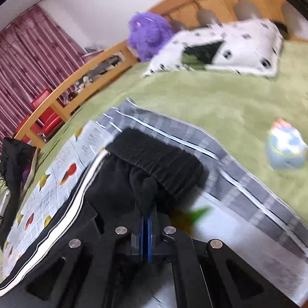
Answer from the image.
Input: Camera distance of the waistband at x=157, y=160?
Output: 6.1 in
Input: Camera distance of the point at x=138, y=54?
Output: 36.5 in
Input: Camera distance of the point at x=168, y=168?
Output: 5.7 in
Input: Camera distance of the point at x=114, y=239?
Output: 2.5 in
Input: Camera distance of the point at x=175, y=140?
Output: 9.0 in
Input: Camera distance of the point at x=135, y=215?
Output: 3.6 in
